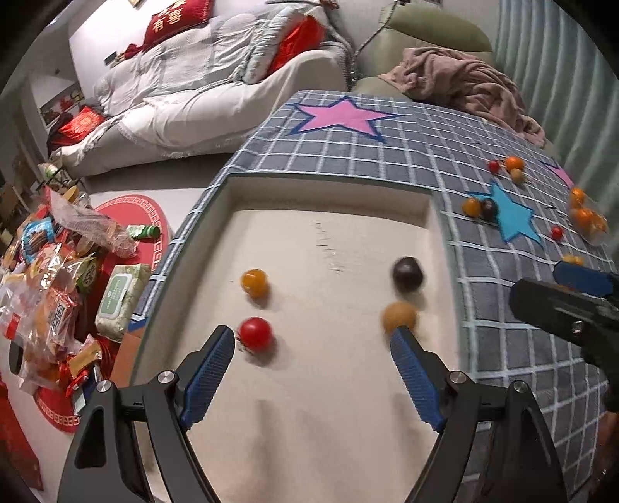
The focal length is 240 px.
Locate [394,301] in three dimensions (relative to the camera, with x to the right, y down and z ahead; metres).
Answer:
(0.063, 0.028, 0.174)

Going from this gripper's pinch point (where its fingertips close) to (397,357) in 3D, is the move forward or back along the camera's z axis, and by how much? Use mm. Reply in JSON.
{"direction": "back", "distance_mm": 28}

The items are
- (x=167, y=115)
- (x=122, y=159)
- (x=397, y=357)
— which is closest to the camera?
(x=397, y=357)

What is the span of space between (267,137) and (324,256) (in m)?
0.247

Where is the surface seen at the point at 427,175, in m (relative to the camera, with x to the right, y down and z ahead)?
(0.150, -0.116, 0.270)

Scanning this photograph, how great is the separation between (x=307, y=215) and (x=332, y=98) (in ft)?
1.313

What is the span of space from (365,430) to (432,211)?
0.189m

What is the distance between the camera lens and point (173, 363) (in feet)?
0.493

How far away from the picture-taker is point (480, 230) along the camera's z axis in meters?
0.216

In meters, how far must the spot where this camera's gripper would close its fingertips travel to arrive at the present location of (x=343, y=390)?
0.053

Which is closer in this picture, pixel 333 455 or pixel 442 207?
pixel 333 455

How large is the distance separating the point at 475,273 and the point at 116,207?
93.4cm

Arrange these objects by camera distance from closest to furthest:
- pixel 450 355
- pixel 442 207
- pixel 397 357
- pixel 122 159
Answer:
pixel 397 357
pixel 450 355
pixel 442 207
pixel 122 159

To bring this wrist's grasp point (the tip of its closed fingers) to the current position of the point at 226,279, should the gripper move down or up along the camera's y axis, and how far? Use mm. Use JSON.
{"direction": "up", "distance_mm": 23}

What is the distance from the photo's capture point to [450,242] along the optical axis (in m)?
0.208

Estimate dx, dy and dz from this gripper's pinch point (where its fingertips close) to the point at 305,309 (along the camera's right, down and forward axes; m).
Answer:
(-0.004, -0.002, 0.043)

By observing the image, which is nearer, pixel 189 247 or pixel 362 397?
pixel 362 397

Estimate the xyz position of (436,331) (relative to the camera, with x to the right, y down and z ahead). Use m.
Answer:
(0.094, 0.051, 0.158)

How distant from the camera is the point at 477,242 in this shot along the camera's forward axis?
0.680ft

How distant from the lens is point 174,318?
16.2 cm

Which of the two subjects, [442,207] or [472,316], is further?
[442,207]

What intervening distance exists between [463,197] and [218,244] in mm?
287

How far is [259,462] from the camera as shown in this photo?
11.3cm

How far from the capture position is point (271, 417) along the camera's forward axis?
131mm

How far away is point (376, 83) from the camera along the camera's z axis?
0.685 meters

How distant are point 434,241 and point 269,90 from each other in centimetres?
90.9

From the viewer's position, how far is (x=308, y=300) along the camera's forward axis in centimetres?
17.8
